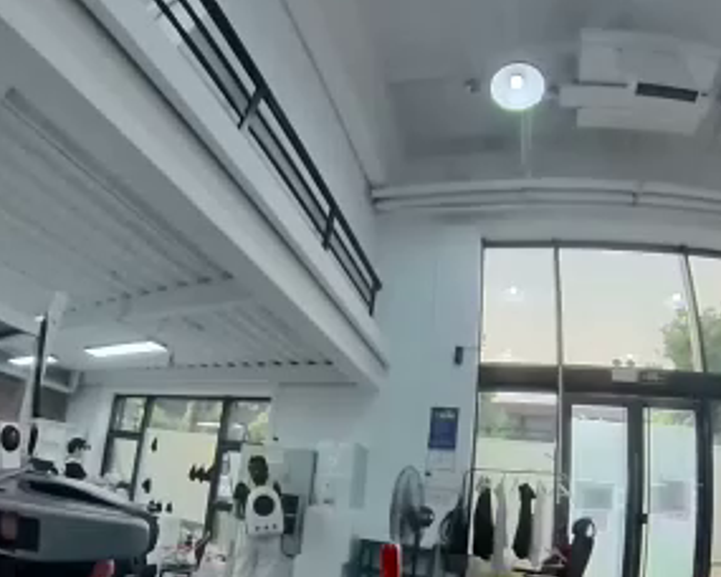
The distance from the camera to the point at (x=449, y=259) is four hundred sixty-one centimetres.
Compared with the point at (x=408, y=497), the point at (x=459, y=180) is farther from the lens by two hundred thirty-six centimetres.
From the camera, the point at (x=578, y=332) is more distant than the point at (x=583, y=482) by eighty centimetres.
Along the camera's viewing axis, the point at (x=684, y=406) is three hundred eleven centimetres out.
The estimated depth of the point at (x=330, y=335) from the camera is three hundred one centimetres.
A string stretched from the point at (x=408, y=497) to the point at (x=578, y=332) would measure two hundred sixty-seven centimetres.
